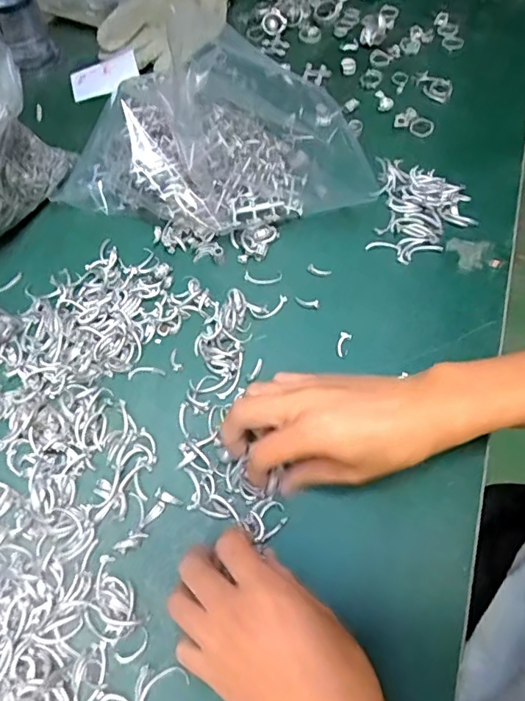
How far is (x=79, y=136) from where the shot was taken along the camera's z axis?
529mm

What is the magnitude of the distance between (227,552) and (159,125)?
0.369m

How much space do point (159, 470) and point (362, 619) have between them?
15.9 cm

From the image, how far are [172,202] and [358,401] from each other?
0.254m

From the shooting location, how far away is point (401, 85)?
0.541 meters

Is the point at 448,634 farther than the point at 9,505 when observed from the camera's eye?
No

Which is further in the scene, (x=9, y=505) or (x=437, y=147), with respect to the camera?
(x=437, y=147)

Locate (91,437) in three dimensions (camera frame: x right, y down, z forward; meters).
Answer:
(-0.120, 0.061, 0.369)

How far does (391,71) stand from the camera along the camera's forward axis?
0.552 m

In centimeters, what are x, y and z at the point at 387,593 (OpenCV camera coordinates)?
(7.7, 14.8, 32.0)

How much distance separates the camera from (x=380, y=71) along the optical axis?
556 mm

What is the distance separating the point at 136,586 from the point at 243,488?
8.8 cm

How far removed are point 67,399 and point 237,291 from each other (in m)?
0.153

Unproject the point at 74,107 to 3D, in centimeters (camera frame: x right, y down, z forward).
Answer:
(-19.9, -25.7, 55.5)

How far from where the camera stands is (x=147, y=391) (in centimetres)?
38.9

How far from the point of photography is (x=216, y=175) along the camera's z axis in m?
0.449

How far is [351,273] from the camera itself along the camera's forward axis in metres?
0.431

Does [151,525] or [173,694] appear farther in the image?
[151,525]

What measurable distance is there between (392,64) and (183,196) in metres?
0.290

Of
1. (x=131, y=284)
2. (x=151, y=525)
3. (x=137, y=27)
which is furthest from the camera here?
(x=137, y=27)

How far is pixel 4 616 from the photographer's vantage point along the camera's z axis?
0.315 meters

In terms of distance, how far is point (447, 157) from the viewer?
0.480 meters

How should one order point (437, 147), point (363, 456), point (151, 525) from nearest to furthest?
point (363, 456)
point (151, 525)
point (437, 147)
